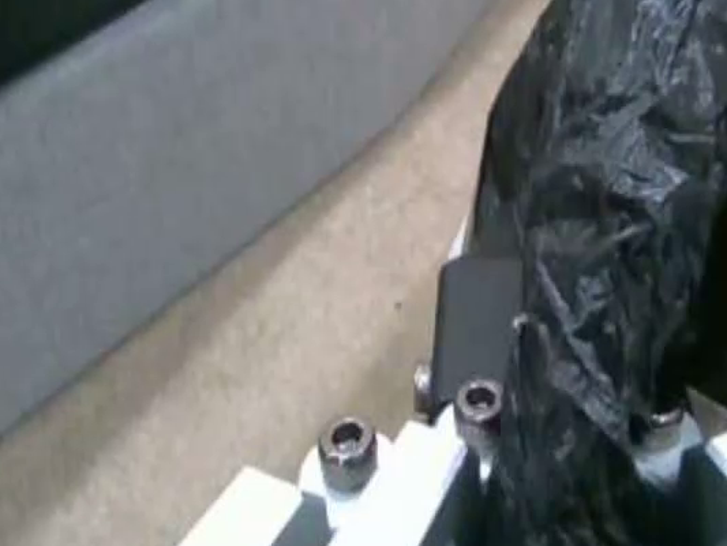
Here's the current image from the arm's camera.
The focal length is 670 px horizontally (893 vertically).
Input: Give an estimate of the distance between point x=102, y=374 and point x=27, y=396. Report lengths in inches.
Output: 1.8 in
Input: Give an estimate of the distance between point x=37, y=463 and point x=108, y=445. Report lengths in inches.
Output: 1.7 in
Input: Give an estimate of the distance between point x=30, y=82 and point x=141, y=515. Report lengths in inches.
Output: 8.2 in
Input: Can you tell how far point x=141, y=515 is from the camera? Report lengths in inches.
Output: 18.1 in
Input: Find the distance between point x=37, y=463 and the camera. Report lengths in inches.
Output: 19.2 in
